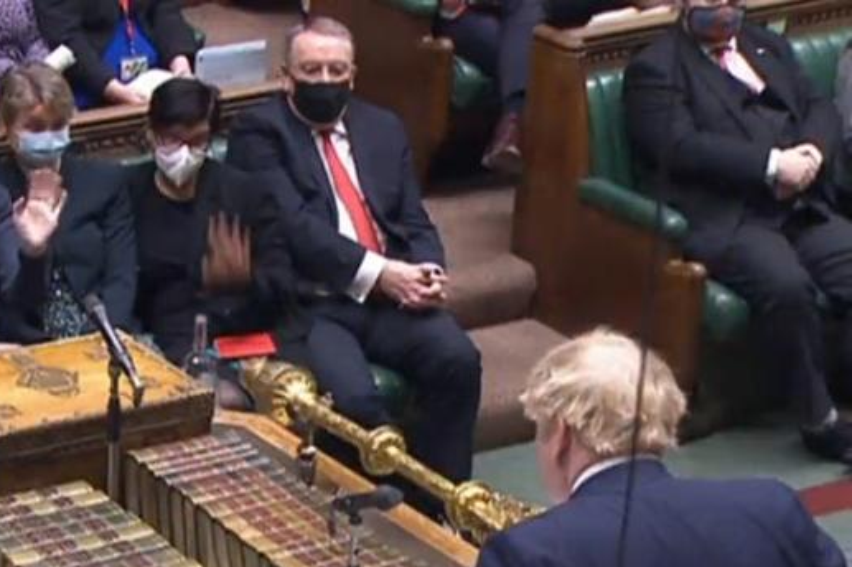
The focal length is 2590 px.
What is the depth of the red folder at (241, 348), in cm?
556.6
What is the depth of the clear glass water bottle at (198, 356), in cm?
502.3
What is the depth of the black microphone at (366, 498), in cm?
376.0
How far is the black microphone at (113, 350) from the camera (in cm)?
418.8
